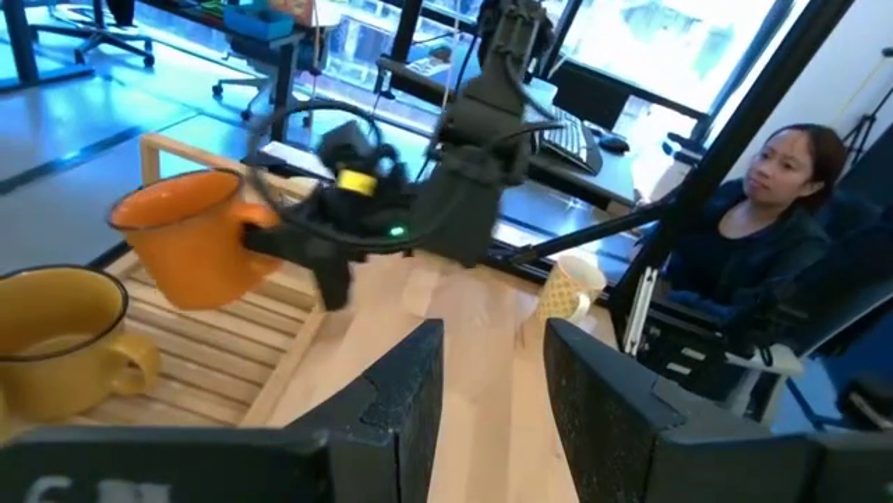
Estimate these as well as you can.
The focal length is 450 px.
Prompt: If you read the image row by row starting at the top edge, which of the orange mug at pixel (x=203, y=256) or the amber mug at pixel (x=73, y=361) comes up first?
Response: the orange mug

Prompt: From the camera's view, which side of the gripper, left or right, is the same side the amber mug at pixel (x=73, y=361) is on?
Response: left

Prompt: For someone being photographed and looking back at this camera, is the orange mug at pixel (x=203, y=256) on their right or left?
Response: right

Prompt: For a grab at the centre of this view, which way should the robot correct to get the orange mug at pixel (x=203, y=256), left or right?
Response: left

